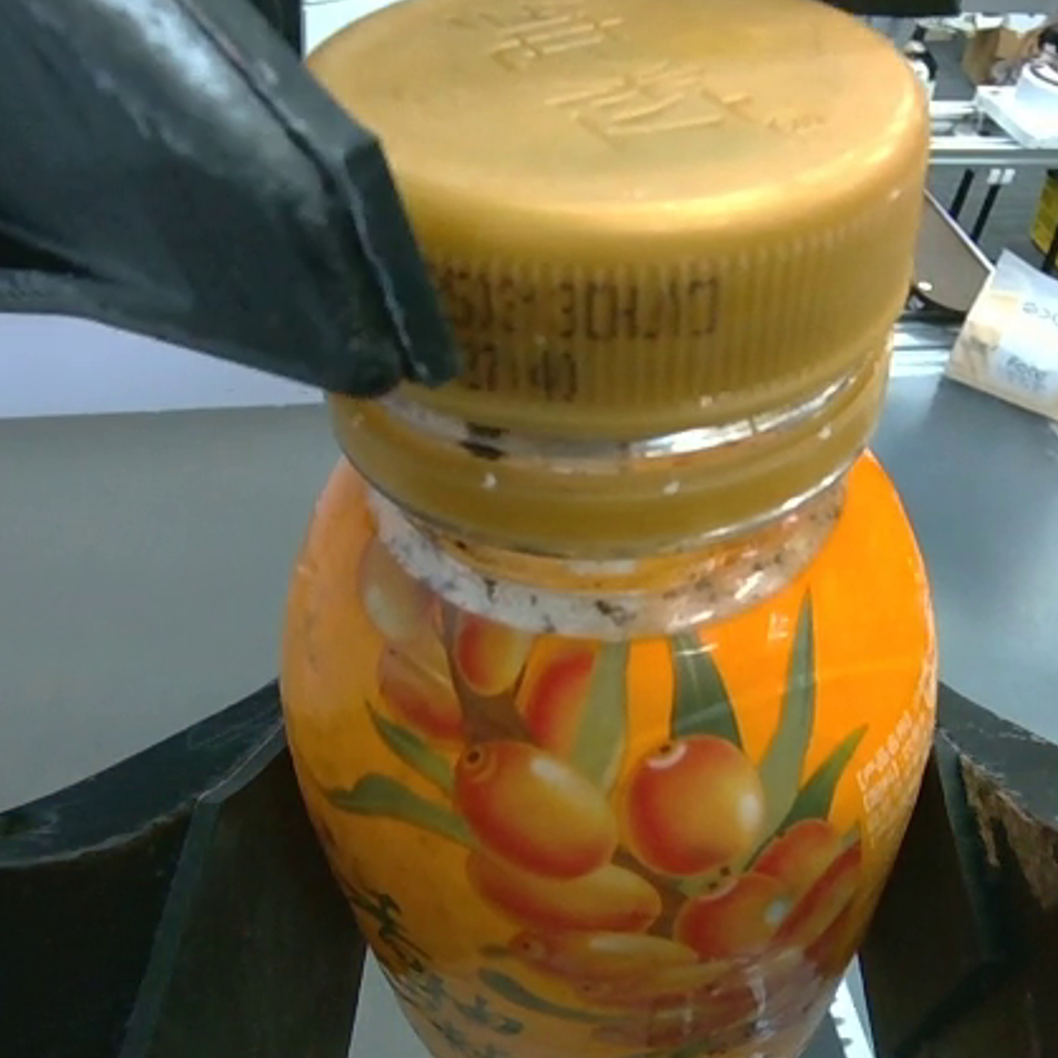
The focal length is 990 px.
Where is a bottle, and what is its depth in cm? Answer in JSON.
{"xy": [609, 662], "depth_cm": 7.3}
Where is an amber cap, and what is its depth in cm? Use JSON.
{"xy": [660, 170], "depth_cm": 5.5}
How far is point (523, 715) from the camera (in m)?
0.074
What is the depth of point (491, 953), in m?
0.084
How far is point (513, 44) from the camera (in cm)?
6.7
